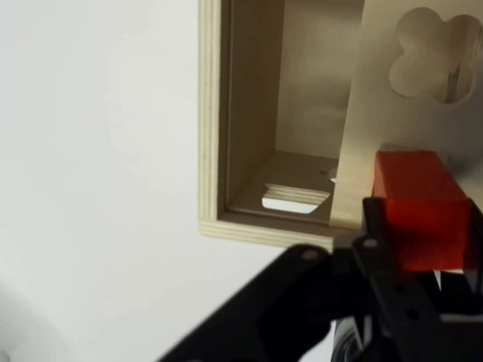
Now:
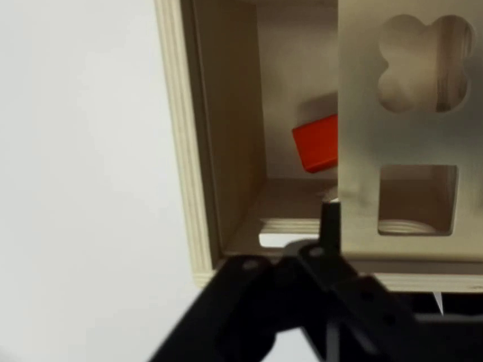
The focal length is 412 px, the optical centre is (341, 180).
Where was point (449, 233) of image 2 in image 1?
moved
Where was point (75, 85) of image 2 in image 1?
[109, 51]
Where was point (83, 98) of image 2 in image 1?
[116, 64]
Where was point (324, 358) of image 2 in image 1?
on the gripper
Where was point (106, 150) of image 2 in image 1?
[134, 115]
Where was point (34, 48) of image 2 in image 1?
[73, 14]
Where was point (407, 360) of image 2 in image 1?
on the gripper
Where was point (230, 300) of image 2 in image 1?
on the gripper
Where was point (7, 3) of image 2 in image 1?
out of view
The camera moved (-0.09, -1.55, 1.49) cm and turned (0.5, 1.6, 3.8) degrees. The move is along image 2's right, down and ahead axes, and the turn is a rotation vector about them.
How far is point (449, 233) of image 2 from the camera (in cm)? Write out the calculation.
Match in image 1: it moved, so can't triangulate
Estimated depth ≈ 19.4 cm
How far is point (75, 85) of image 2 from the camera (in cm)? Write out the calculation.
Match in image 1: (109, 51)
Lens distortion: small
Without the rotation = (109, 51) rotated by (-0.5, -1.6, -3.8) degrees = (86, 69)
Shift in y = 69 - 85 = -16 px
Pixels from centre = 69 - 180 = -111 px
Depth = (focal length · move down - pixels from centre · move ahead) / shift = (412 · (-1.55) - (-111) · 1.49) / (-16) = (-638.6 - (-165.39)) / (-16) = -473.21 / (-16) = 29.6 cm
